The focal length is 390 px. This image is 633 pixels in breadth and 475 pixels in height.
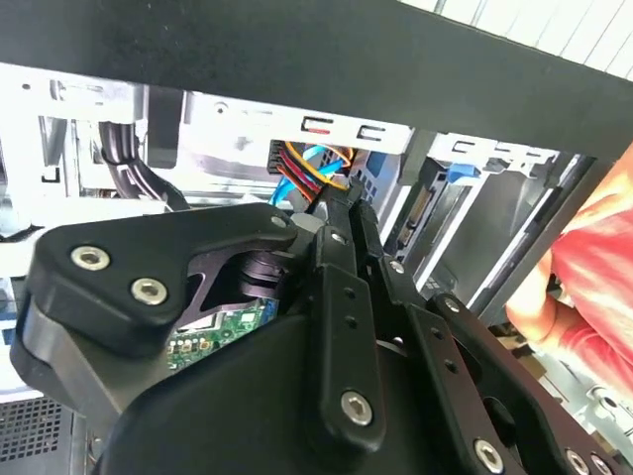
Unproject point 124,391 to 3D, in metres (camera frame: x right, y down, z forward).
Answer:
(-0.032, 0.026, 0.065)

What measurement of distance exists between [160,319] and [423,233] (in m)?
0.172

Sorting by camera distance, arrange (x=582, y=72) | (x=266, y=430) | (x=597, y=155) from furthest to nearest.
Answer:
(x=597, y=155), (x=582, y=72), (x=266, y=430)

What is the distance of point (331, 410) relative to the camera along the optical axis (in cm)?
6.3

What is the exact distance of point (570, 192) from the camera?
0.683 ft

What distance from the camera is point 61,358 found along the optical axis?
7.0cm

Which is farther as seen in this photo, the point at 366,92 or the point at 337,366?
the point at 366,92

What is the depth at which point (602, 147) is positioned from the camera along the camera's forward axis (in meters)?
0.192

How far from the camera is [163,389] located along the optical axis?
62 mm

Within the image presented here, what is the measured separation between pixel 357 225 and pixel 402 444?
9.1cm

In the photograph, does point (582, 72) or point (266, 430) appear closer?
point (266, 430)

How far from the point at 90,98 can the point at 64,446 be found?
0.793 feet

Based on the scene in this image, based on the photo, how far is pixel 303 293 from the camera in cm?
10.2

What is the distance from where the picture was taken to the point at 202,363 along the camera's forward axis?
0.230 feet

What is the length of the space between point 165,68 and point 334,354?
0.272 ft

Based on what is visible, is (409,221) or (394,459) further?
(409,221)

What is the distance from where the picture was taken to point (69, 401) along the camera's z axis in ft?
0.252

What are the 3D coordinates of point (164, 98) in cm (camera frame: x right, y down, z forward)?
(-4.3, -3.9, 10.9)

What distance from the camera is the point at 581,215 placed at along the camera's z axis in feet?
1.456

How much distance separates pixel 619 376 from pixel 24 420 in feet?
2.489

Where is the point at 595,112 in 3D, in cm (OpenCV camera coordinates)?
(12.6, -5.6, 17.4)

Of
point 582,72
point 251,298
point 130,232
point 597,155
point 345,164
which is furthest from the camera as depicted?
point 345,164

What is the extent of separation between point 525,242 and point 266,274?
179 millimetres
